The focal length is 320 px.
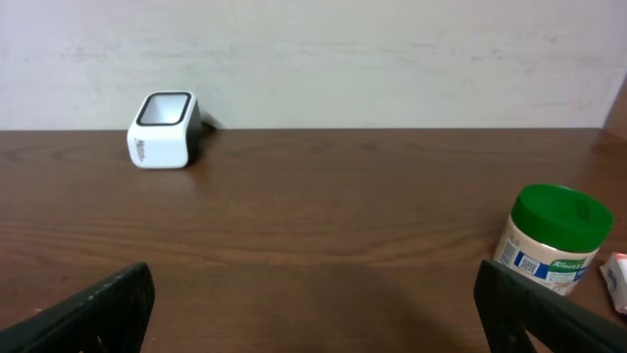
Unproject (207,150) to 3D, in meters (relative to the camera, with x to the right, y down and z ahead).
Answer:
(-0.173, -0.041, 0.532)

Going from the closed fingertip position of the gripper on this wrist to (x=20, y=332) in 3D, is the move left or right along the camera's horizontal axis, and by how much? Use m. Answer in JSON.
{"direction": "left", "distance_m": 0.056}

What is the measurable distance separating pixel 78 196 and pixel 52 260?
0.124 m

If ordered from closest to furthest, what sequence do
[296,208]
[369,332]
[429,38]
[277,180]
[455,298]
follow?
[369,332] < [455,298] < [296,208] < [277,180] < [429,38]

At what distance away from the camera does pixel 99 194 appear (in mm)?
426

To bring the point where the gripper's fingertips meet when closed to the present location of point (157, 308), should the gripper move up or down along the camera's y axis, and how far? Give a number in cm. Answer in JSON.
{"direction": "down", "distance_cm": 8.2}

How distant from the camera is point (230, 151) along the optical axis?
52.7 cm

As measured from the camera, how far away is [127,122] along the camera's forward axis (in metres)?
0.601

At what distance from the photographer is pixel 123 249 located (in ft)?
1.108

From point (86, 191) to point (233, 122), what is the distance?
0.860 ft

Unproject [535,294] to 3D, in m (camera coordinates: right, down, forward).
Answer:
(0.051, 0.027, 0.072)

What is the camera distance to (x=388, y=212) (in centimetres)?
38.5

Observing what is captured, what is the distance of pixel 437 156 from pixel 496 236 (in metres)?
0.185

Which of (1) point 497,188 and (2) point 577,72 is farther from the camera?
(2) point 577,72

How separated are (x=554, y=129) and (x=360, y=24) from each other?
41.5 centimetres

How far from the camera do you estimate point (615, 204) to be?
1.294 ft

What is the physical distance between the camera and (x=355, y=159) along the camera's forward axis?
0.497 m

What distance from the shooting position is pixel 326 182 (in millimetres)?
442

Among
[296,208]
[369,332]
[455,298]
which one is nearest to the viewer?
[369,332]

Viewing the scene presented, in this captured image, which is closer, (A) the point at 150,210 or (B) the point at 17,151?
(A) the point at 150,210

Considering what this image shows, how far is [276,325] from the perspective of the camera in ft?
0.858

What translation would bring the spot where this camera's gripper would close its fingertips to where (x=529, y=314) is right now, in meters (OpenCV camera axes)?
(0.051, -0.002, -0.021)

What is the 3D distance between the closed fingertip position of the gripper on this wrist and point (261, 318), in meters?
0.197

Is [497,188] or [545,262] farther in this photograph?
[497,188]

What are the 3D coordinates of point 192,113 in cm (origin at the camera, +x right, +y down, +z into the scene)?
(-17.9, -9.4, 48.1)

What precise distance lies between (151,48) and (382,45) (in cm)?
38.6

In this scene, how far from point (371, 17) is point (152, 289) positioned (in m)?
0.514
